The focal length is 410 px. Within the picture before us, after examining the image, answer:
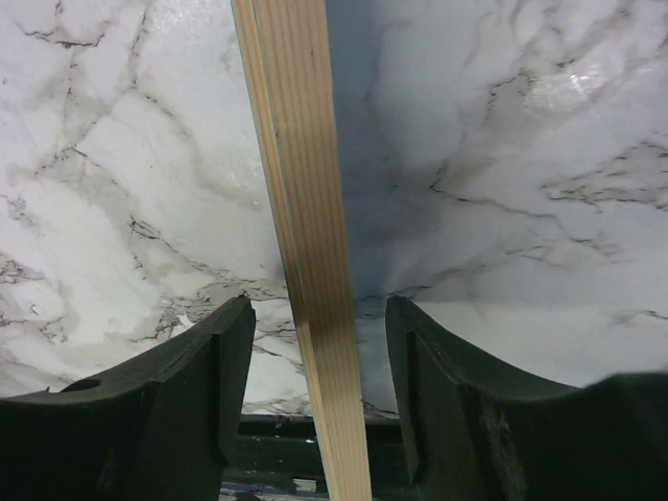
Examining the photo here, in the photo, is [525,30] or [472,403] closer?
[472,403]

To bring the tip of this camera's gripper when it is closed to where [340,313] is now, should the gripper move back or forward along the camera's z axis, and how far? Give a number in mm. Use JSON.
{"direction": "back", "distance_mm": 23}

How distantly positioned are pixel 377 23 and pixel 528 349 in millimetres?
126

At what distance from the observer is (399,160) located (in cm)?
12.5

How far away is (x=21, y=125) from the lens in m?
0.150

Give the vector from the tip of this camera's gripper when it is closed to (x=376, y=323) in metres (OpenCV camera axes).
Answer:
(0.022, 0.009, 0.018)

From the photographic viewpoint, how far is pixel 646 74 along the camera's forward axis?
0.322 feet

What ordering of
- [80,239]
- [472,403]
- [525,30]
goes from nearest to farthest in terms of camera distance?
1. [472,403]
2. [525,30]
3. [80,239]

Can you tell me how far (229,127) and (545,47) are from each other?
0.303 ft

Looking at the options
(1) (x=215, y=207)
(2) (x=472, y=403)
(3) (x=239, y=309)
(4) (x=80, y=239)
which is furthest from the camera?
(4) (x=80, y=239)

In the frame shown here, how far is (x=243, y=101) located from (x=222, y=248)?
0.198ft

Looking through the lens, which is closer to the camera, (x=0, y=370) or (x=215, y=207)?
(x=215, y=207)

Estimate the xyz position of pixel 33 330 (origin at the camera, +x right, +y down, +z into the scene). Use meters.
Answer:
(-0.174, 0.044, 0.232)

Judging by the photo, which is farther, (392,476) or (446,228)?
(392,476)

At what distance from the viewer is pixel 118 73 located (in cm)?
12.9

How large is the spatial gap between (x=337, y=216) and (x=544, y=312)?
0.087 m

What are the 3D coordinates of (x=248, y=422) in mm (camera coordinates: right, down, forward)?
(-51, 98, 237)

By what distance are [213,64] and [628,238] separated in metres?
0.135

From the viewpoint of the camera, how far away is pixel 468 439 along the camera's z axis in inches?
2.45

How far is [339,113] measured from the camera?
121 mm

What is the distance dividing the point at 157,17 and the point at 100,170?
6.4 centimetres

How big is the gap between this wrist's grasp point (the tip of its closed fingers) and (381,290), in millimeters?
25

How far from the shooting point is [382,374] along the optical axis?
0.603 ft

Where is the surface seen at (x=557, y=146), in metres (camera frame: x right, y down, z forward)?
(0.061, -0.029, 0.112)

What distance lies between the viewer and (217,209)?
152mm

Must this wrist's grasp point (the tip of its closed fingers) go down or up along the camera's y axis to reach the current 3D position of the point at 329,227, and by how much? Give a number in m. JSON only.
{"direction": "up", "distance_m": 0.027}

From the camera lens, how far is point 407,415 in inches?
4.48
